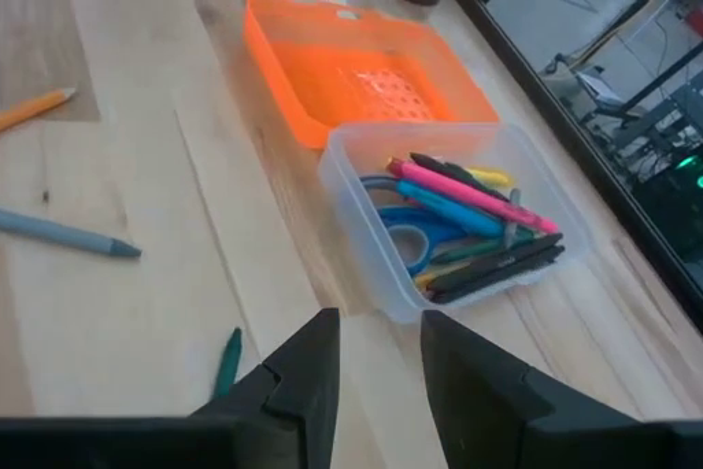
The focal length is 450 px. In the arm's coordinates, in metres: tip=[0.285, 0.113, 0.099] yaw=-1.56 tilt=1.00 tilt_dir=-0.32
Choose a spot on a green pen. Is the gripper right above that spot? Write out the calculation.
Green pen: pixel (228, 364)
Going straight down, the gripper lands at: (241, 419)
Error right in the image ≈ -0.010 m
Error up in the image ≈ 0.024 m
Image right, in the arm's axes = (cos(yaw), sin(yaw)) = (cos(-1.56), sin(-1.56)) = (0.011, -1.000)
Image up, in the arm's axes = (-sin(yaw), cos(yaw)) = (1.000, 0.011)
Move = error right × image right + error up × image up = -0.010 × (0.011, -1.000) + 0.024 × (1.000, 0.011) = (0.024, 0.010) m
Goal = tip + move = (0.285, 0.113) + (0.024, 0.010) = (0.309, 0.123) m
Distance to move = √(0.024² + 0.010²) = 0.026 m
Lined up (within 0.02 m)? 0.026 ≥ 0.02, so no
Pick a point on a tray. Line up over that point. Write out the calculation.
Tray: pixel (352, 172)
Going straight down, the gripper lands at: (241, 419)
Error right in the image ≈ 0.040 m
Error up in the image ≈ 0.138 m
Image right, in the arm's axes = (cos(yaw), sin(yaw)) = (cos(-1.56), sin(-1.56)) = (0.011, -1.000)
Image up, in the arm's axes = (-sin(yaw), cos(yaw)) = (1.000, 0.011)
Move = error right × image right + error up × image up = 0.040 × (0.011, -1.000) + 0.138 × (1.000, 0.011) = (0.138, -0.038) m
Goal = tip + move = (0.285, 0.113) + (0.138, -0.038) = (0.423, 0.075) m
Distance to move = √(0.138² + (-0.038)²) = 0.143 m
Lined up already (within 0.02 m)? 0.143 ≥ 0.02, so no
